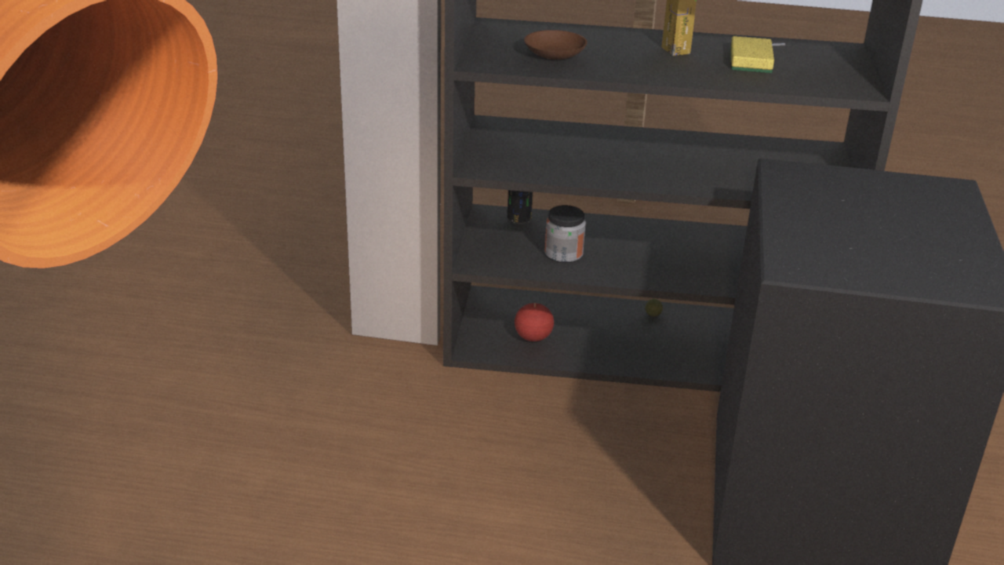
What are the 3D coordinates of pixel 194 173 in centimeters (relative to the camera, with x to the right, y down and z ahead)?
(-83.2, -29.4, 312.4)

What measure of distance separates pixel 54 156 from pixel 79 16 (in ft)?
0.129

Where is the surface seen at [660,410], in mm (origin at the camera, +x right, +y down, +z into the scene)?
(316, 255, 2296)

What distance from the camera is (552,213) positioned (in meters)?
2.306

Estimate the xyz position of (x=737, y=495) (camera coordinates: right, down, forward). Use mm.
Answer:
(377, 340, 1844)

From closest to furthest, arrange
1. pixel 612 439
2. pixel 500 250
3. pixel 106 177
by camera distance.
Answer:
pixel 106 177, pixel 612 439, pixel 500 250

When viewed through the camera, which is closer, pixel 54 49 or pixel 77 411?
pixel 54 49

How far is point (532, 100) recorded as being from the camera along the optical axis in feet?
11.904

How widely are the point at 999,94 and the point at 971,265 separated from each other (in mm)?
2377

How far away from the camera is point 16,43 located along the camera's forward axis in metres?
0.248

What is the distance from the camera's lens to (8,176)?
1.023 ft

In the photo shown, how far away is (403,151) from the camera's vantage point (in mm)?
2235

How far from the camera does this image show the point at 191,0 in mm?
4361

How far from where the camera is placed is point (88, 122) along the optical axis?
324mm

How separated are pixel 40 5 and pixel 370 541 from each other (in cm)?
178.5

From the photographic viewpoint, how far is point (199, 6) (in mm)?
4302

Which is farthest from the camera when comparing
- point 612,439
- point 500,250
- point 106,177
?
point 500,250

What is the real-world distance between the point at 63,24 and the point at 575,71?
1.798 metres

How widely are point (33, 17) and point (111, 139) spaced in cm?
7.3

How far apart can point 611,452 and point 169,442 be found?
833 millimetres

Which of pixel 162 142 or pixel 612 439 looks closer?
pixel 162 142

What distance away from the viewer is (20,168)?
316 mm
